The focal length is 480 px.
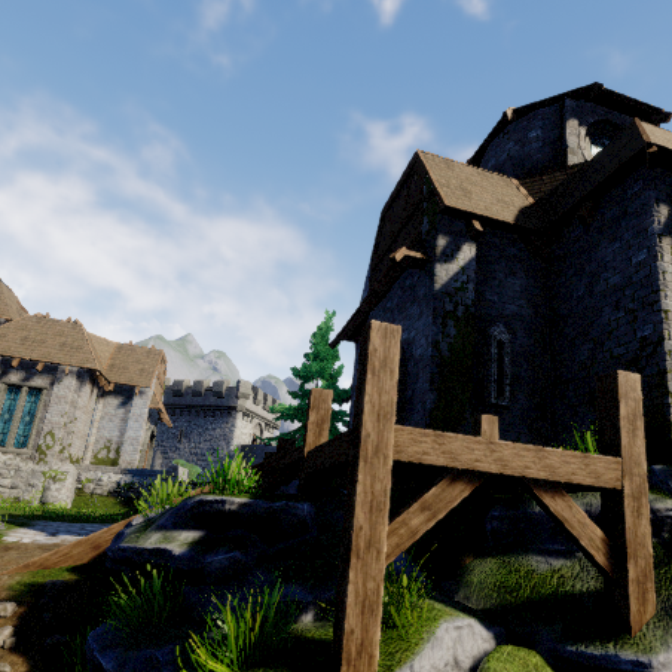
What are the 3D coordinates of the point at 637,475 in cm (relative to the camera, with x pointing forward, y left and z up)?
(497, -334, -155)

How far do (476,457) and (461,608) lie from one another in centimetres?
188

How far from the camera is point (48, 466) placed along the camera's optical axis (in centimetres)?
2589

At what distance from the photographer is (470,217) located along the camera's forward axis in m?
11.0

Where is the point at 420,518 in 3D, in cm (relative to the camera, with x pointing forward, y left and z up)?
(436, -81, -176)

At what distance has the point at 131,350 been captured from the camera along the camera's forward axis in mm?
33354

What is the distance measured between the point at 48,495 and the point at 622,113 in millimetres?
30513

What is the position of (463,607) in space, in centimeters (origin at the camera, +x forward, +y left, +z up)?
(509, -147, -313)

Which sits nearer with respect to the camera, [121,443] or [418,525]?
[418,525]

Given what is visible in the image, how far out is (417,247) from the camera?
1131 cm

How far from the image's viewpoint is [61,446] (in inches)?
1046

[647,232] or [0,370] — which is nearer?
[647,232]

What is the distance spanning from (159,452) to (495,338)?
49564 mm

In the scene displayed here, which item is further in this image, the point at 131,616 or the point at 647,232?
the point at 647,232

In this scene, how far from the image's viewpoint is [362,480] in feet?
13.9

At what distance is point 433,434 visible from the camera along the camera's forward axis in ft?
15.0

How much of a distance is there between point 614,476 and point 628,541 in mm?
683

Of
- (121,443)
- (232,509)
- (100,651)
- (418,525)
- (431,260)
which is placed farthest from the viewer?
(121,443)

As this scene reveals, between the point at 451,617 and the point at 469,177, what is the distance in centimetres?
1149

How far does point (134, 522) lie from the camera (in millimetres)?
8068

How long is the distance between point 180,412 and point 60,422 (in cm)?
2715

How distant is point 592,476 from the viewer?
4852 mm

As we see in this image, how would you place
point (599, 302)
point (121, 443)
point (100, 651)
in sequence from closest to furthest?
point (100, 651), point (599, 302), point (121, 443)
